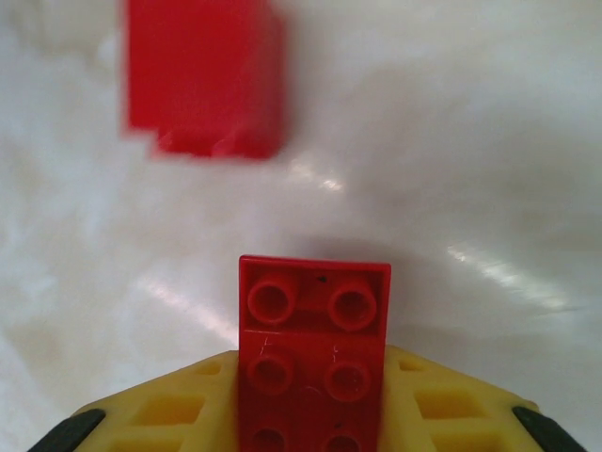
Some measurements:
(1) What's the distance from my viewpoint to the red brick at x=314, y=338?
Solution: It's roughly 7.8 cm from the lens.
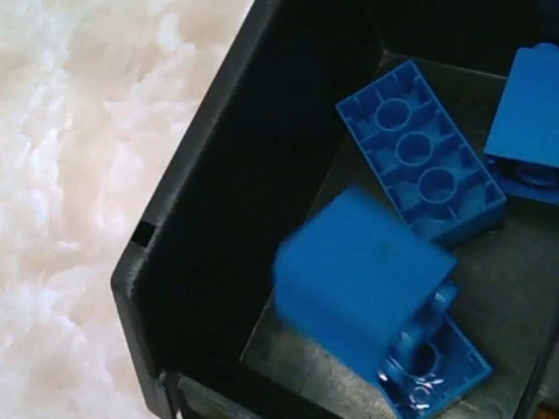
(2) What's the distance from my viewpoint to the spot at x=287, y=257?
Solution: It's roughly 15.4 cm from the lens.
